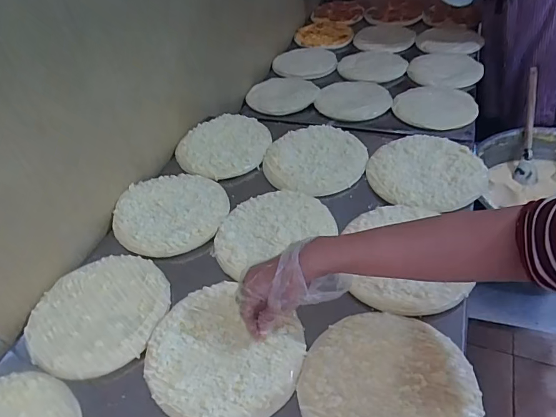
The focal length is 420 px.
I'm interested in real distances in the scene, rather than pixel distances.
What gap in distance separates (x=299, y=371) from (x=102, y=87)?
562mm

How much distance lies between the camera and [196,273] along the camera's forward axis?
66.8 cm

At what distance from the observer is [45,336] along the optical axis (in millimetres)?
578

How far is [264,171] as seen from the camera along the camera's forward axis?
0.844m

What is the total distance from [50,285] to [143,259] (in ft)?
0.490

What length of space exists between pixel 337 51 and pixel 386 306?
1.039 meters

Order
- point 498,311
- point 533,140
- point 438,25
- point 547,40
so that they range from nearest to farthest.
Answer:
point 498,311 → point 533,140 → point 547,40 → point 438,25

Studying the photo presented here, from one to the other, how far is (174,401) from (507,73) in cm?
121.3

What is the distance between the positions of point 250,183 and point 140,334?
1.215 ft

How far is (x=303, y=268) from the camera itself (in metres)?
0.446

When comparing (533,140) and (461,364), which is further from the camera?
(533,140)

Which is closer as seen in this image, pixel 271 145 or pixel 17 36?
pixel 17 36

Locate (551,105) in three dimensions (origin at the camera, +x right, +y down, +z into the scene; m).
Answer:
(0.808, -0.306, 1.230)

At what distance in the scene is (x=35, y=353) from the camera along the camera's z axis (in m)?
0.566

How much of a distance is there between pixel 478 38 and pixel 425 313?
3.763 ft

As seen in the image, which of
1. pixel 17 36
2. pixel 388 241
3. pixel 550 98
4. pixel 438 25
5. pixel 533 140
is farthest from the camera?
pixel 438 25

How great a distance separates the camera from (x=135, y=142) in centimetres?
79.3

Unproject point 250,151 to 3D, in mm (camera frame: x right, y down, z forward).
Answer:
(-56, -117, 851)

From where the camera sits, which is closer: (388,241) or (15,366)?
(388,241)

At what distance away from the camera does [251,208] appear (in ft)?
2.406

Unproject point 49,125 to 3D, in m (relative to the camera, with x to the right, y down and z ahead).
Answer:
(-0.344, -0.124, 0.624)

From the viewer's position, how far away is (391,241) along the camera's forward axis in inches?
16.65

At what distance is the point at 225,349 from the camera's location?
0.545 m
